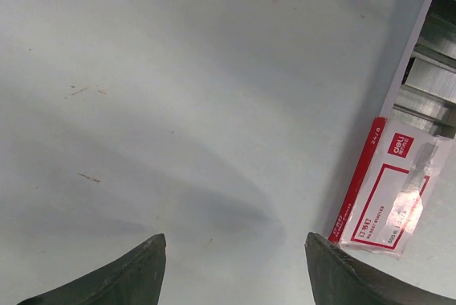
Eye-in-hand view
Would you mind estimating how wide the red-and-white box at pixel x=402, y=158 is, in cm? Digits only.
4.0
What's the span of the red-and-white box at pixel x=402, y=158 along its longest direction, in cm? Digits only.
6.3
